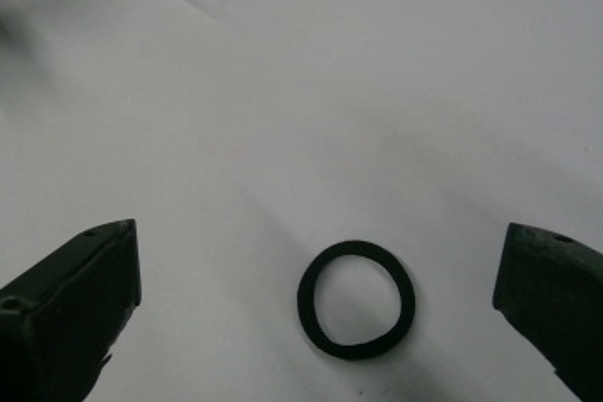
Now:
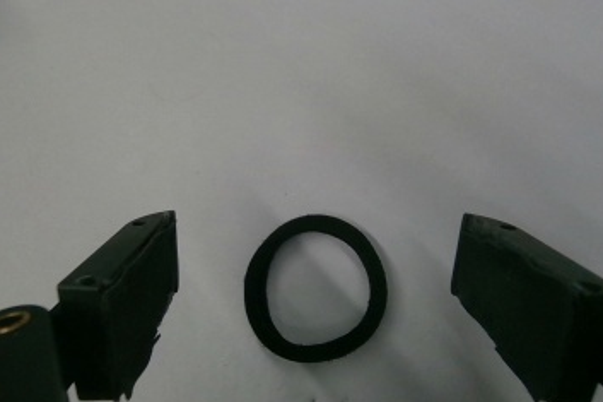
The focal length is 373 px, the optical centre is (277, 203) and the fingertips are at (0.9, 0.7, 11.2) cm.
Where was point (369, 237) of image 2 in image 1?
[396, 256]
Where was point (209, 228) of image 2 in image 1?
[260, 255]
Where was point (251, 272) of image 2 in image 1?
[303, 289]
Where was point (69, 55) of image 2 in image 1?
[123, 116]
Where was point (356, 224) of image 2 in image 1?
[385, 247]
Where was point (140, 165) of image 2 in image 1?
[194, 206]
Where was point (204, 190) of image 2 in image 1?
[253, 225]
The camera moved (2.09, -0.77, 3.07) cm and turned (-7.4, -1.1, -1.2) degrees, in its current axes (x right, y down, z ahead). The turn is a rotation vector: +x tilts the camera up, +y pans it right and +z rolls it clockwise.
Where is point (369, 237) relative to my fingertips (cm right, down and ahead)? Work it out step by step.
Match in image 1: (396, 256)
Lens distortion: small
Corrected for the turn = (396, 256) rotated by (7.4, 1.1, 1.2) degrees = (402, 210)
Shift in x = 402 - 369 = 33 px
Pixels from centre = 402 - 277 = 125 px
Depth = (focal length * move right - pixels from centre * move ahead) / shift = (373 * 2.09 - 125 * 3.07) / 33 = (779.57 - 383.75) / 33 = 395.82 / 33 = 12.0 cm
Right of the camera = (x - centre x) * depth / focal length = (369 - 277) * 12.0 / 373 = 3.0 cm
Down from the camera = (y - centre y) * depth / focal length = (237 - 203) * 12.0 / 373 = 1.1 cm
Offset = (right, down, depth) - fingertips = (3.0, 1.1, 12.0) - (0.9, 0.7, 11.2) = (2.1, 0.4, 0.8) cm
Between the fingers? maybe
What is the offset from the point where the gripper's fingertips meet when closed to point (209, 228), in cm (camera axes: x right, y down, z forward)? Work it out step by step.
Match in image 1: (260, 255)
Lens distortion: small
Corrected for the turn = (260, 255) rotated by (7.4, 1.1, 1.2) degrees = (267, 206)
Shift in x = 267 - 209 = 58 px
Pixels from centre = 267 - 277 = -10 px
Depth = (focal length * move right - pixels from centre * move ahead) / shift = (373 * 2.09 - (-10) * 3.07) / 58 = (779.57 - (-30.7)) / 58 = 810.27 / 58 = 14.0 cm
Right of the camera = (x - centre x) * depth / focal length = (209 - 277) * 14.0 / 373 = -2.6 cm
Down from the camera = (y - centre y) * depth / focal length = (228 - 203) * 14.0 / 373 = 0.9 cm
Offset = (right, down, depth) - fingertips = (-2.6, 0.9, 14.0) - (0.9, 0.7, 11.2) = (-3.5, 0.2, 2.8) cm
Between the fingers? no
